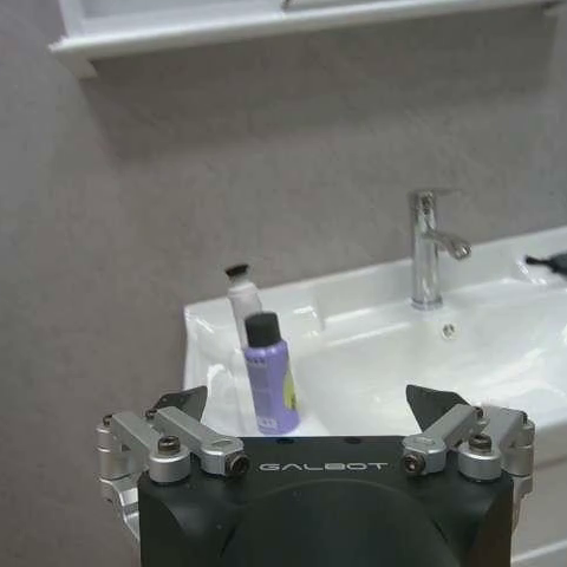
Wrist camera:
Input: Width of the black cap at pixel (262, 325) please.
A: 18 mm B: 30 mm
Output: B
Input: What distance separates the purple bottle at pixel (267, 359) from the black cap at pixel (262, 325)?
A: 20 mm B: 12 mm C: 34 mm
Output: C
